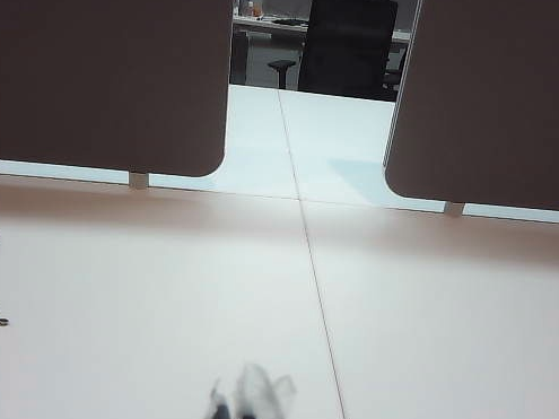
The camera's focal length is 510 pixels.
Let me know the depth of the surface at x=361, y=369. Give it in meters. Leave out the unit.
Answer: 0.370
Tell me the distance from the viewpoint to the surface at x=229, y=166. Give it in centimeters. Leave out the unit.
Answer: 74.1
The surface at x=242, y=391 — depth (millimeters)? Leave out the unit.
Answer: 339
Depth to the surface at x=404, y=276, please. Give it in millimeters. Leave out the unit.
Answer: 502
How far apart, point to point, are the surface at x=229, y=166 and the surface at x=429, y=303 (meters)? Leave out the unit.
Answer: 0.377
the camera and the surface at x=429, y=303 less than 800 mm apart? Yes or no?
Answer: yes
